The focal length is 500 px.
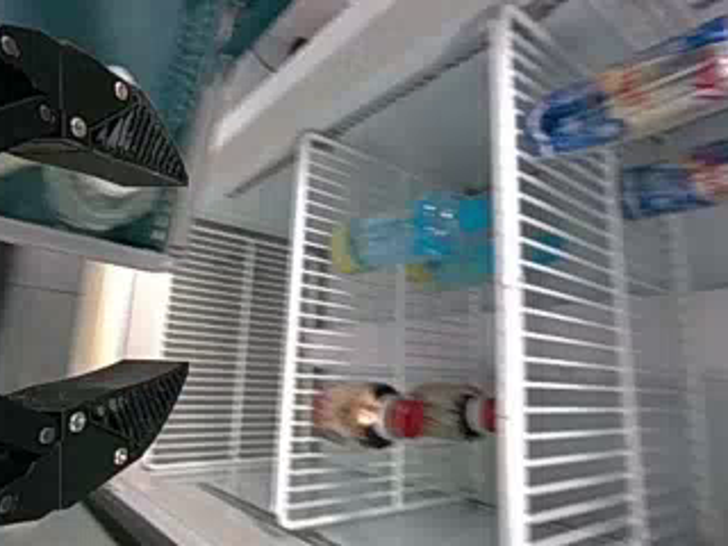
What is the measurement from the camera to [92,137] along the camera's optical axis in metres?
0.124

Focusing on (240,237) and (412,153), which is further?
(240,237)

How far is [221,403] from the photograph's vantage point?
1001mm

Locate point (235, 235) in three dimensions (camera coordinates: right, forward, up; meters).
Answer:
(-0.279, 1.063, 0.081)

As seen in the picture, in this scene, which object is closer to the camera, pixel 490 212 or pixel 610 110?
pixel 610 110

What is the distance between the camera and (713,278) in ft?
1.803

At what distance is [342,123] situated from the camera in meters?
0.595

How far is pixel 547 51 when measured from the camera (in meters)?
0.436

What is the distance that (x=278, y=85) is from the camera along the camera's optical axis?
1.803 feet

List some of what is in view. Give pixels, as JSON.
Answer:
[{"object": "white-capped bottle", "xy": [92, 205]}]

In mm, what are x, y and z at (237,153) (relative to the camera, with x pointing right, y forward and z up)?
(-178, 687, 168)

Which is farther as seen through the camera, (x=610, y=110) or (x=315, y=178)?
(x=315, y=178)

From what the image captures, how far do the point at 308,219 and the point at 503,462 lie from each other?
0.406 m

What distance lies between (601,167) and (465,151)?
0.207m

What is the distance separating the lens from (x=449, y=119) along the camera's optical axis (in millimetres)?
571

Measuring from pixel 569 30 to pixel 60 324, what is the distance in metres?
1.045

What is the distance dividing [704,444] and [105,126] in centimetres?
62.2

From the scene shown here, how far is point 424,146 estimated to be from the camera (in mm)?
642
